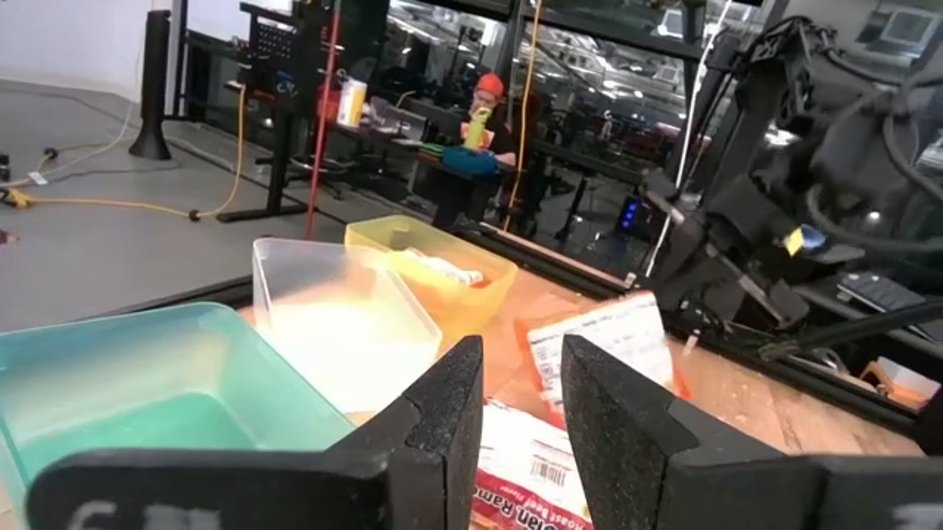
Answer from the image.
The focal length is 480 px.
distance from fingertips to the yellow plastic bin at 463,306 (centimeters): 41.0
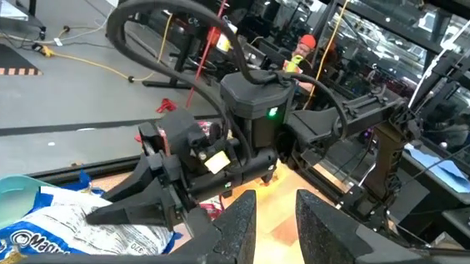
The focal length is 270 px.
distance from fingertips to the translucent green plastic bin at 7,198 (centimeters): 36.3
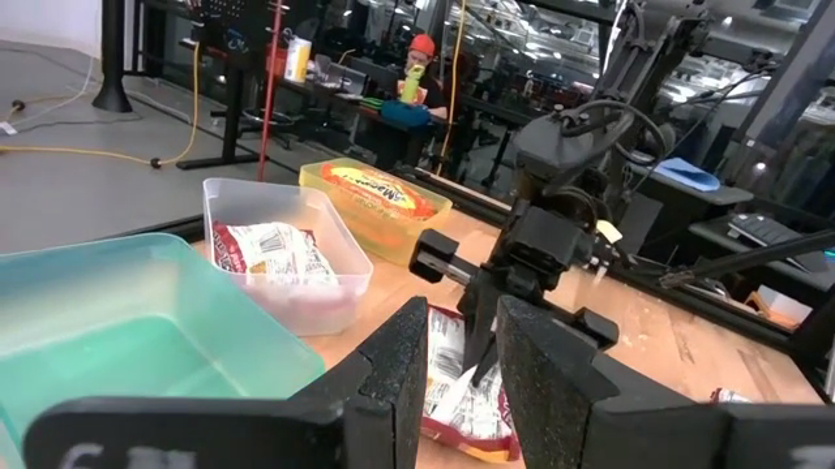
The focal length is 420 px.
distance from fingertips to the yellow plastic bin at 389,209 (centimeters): 40.3
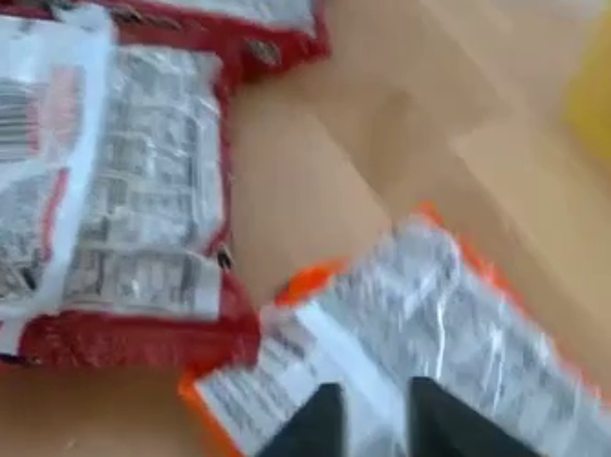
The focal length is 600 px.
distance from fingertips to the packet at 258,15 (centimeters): 18.2
